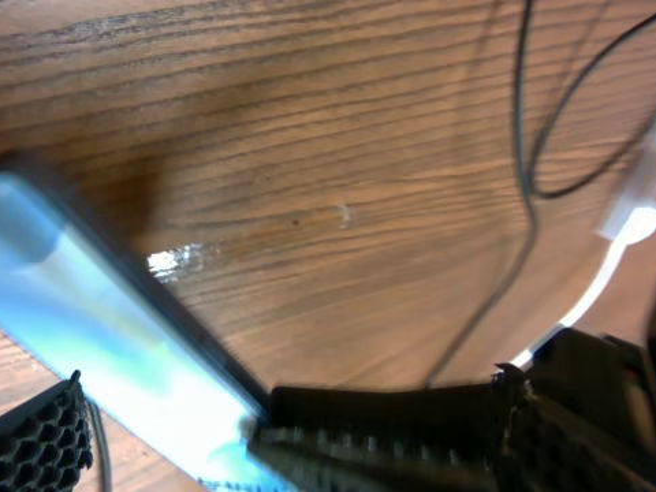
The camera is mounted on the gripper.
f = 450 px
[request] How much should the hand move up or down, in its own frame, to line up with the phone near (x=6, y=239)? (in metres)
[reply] up: 0.025m
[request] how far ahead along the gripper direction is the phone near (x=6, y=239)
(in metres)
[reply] approx. 0.030m
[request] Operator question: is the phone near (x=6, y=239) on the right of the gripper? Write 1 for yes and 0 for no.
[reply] 0
